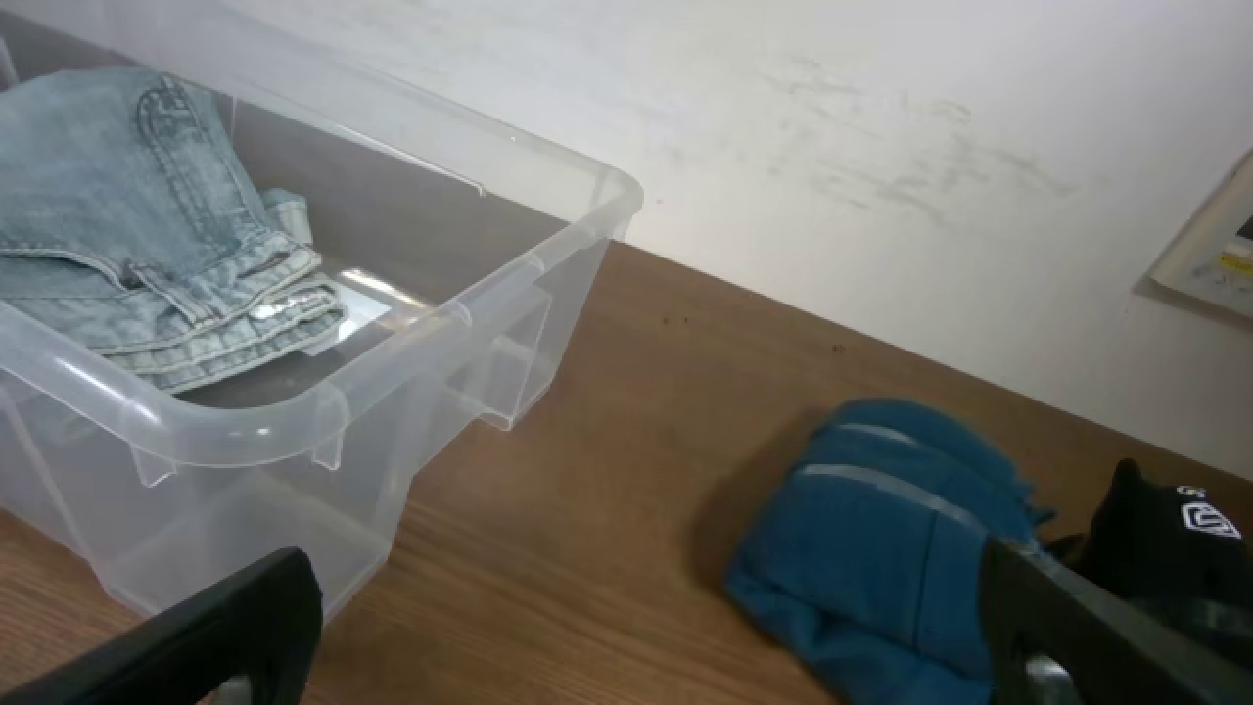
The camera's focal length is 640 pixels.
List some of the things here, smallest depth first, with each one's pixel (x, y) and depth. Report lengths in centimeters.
1. folded blue cloth: [864, 563], 27.2 cm
2. black fabric item: [1167, 551], 28.7 cm
3. folded blue denim jeans: [132, 226], 34.1 cm

